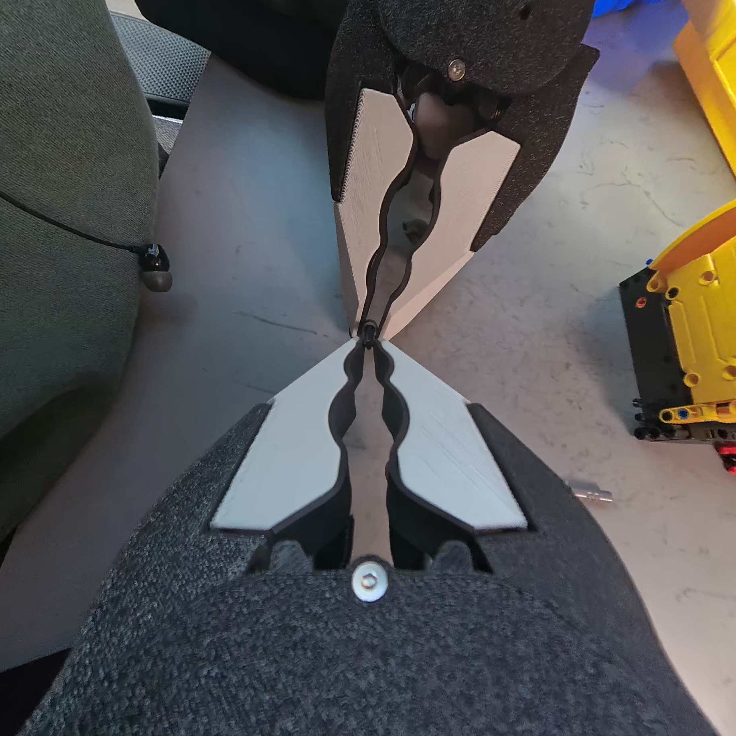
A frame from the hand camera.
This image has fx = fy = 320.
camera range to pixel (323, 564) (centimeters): 14.8
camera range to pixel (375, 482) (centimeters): 16.2
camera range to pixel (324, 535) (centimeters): 7.2
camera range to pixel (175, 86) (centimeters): 28.9
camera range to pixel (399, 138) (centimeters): 12.8
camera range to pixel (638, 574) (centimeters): 16.6
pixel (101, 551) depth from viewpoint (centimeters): 13.9
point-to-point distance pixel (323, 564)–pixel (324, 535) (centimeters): 9.4
